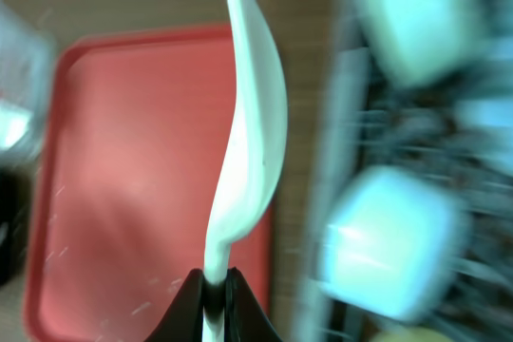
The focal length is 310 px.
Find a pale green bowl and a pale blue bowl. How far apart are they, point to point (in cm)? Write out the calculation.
Pale green bowl: pixel (415, 38), depth ≈ 22.9 cm
Pale blue bowl: pixel (388, 237), depth ≈ 19.9 cm
Gap in the image plane ≈ 14.7 cm
Depth gap = 22.9 - 19.9 = 3.0 cm
Straight-line distance = √(gap in the image plane² + depth gap²) = √(14.7² + 3.0²) = 15.0 cm
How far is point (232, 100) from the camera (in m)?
0.37
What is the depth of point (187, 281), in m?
0.08
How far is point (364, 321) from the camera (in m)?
0.30
